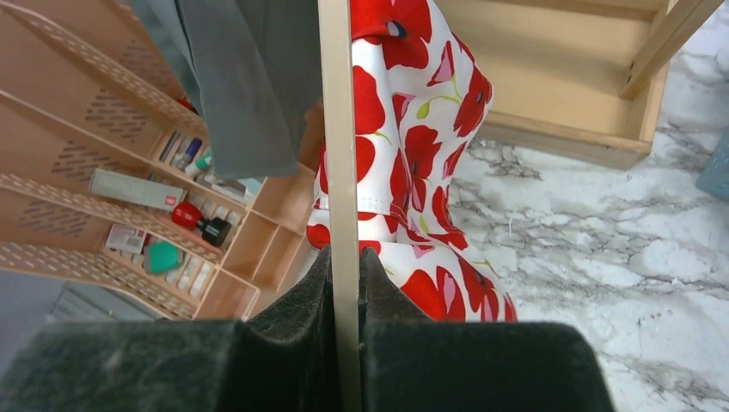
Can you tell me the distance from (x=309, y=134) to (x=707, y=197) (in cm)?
50.4

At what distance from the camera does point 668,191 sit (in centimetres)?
45.8

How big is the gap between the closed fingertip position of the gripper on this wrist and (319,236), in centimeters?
3.0

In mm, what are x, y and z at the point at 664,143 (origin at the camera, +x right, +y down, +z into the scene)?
(382, -83, 473)

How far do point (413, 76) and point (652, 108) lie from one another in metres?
0.395

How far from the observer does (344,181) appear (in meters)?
0.088

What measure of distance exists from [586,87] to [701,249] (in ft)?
0.803

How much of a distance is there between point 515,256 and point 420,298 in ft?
1.132

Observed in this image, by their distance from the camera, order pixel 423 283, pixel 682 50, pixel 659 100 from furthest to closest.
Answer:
pixel 682 50 → pixel 659 100 → pixel 423 283

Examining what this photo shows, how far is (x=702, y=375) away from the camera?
0.407 metres

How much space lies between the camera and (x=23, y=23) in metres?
0.392

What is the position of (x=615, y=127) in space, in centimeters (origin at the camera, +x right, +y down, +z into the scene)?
(32.5, -10.6, 48.3)

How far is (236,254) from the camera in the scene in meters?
0.461

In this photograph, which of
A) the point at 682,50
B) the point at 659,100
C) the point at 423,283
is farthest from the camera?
the point at 682,50

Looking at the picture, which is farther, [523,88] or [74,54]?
[523,88]

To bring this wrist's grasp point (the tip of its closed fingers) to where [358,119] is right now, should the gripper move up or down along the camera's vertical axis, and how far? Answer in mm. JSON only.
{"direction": "up", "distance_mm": 59}

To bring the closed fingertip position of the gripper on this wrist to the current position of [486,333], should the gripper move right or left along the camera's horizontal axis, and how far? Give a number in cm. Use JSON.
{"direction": "right", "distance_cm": 1.6}

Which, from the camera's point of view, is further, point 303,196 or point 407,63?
point 303,196

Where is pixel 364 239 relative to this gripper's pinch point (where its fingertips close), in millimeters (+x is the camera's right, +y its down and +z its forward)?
(4, -5, 16)

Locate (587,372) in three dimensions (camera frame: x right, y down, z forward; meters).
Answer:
(0.019, 0.014, 0.031)

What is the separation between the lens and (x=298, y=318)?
8.0 cm

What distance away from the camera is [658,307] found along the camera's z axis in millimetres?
430

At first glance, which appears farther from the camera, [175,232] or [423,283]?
[175,232]

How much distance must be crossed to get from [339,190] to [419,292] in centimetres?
10.0

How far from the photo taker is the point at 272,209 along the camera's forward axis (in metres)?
0.499

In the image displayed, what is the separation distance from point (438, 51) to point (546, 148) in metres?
0.345

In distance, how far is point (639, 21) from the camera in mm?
512
